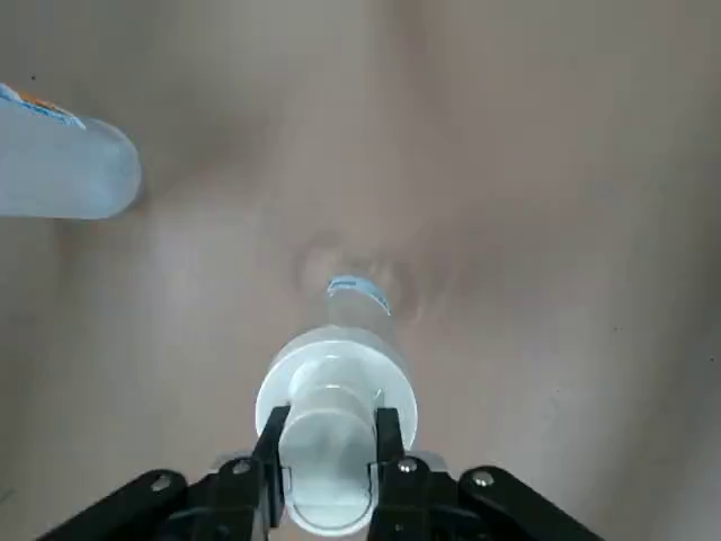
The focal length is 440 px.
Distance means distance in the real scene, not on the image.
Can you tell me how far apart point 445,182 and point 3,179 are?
319mm

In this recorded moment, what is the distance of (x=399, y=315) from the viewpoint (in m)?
0.406

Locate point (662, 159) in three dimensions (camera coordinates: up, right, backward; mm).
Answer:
(104, 277, -399)

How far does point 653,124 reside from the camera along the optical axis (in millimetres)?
395

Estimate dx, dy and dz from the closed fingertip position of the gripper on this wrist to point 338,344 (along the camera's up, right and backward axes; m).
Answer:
(0.028, 0.000, -0.009)

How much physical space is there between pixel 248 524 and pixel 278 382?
0.080 metres

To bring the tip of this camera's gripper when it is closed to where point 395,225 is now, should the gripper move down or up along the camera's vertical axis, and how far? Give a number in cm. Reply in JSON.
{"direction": "up", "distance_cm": 9.7}

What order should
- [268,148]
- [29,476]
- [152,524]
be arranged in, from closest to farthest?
1. [152,524]
2. [268,148]
3. [29,476]

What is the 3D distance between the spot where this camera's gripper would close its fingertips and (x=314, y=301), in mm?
253

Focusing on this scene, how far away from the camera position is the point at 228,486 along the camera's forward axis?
0.331 ft

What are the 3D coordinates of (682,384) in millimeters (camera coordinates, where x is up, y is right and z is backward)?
(-110, 312, -421)

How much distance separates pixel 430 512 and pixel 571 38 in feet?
1.408

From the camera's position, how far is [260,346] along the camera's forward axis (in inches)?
16.06

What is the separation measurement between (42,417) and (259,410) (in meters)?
0.369

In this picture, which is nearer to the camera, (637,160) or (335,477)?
(335,477)

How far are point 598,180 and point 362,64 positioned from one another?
0.240 m

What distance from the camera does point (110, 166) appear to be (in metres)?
0.349

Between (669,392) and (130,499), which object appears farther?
(669,392)

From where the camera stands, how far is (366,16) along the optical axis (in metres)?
0.381

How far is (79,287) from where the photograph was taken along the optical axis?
400mm

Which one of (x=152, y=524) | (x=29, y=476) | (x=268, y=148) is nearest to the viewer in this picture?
(x=152, y=524)

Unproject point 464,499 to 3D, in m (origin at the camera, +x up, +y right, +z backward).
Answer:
(-0.053, 0.024, -0.101)

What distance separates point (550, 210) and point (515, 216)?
0.109 ft

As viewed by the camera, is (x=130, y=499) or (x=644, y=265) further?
(x=644, y=265)

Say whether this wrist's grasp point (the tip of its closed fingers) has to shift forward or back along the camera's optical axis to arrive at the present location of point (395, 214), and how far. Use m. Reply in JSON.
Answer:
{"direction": "forward", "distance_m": 0.243}

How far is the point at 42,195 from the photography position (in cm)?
29.0

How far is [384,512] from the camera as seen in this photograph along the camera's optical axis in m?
0.084
